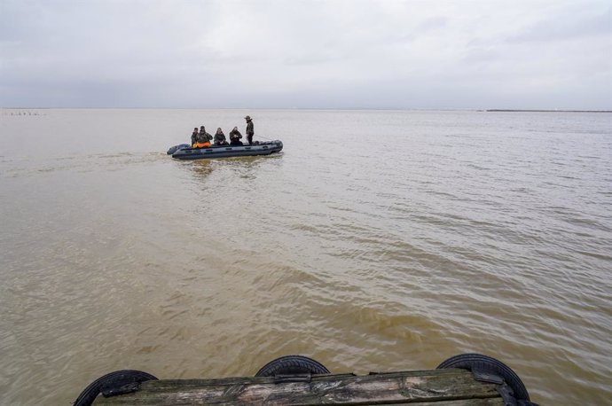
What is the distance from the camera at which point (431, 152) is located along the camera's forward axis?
24.4m

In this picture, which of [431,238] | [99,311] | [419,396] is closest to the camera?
[419,396]

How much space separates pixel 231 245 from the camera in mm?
8023

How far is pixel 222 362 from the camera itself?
14.5 ft

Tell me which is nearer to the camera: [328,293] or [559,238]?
[328,293]

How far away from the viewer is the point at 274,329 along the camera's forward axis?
5.06 m

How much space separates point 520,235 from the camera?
841cm

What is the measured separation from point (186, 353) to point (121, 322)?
1.39 meters

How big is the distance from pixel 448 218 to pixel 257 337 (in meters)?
6.88

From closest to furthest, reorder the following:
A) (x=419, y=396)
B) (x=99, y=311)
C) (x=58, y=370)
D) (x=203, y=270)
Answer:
(x=419, y=396) → (x=58, y=370) → (x=99, y=311) → (x=203, y=270)

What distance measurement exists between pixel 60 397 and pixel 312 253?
4817mm

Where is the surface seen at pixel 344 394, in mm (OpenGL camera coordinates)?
(284, -1415, -2529)

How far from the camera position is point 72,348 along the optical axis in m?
4.64

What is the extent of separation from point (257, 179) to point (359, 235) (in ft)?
26.9

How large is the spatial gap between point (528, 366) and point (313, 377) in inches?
126

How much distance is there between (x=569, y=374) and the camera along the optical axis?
4152mm

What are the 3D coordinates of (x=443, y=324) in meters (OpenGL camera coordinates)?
(2.03, -1.79, -5.08)

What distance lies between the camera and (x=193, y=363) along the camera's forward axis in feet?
14.5

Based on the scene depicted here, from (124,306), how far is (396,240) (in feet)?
18.7

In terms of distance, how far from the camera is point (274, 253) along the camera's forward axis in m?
7.61

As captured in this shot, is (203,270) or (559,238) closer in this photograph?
(203,270)

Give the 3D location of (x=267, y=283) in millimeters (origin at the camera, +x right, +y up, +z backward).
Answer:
(-717, -1492, -6383)
